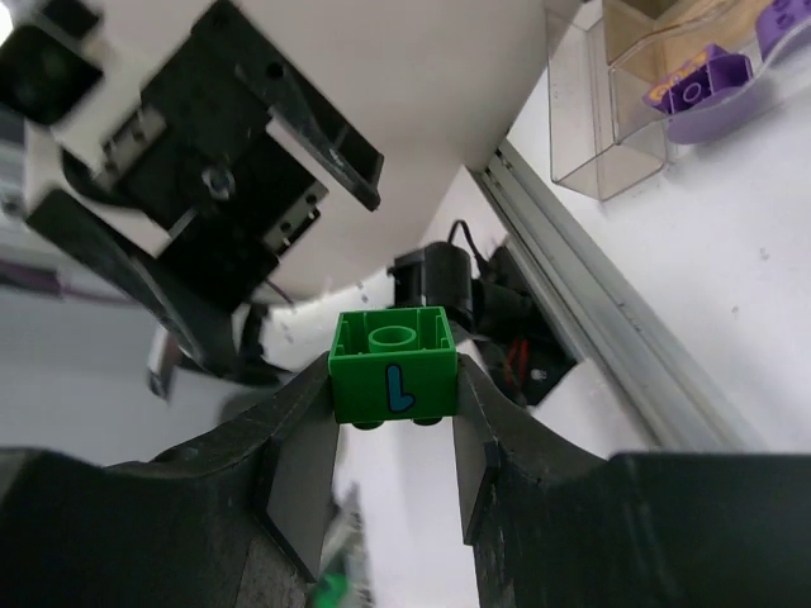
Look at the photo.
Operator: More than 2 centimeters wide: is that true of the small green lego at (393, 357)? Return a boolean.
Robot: True
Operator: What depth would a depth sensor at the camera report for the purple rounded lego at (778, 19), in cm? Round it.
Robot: Roughly 33 centimeters.
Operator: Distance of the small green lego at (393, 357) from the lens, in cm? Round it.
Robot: Roughly 12 centimeters.
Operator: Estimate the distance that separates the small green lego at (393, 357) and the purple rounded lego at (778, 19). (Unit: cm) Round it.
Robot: Roughly 38 centimeters.
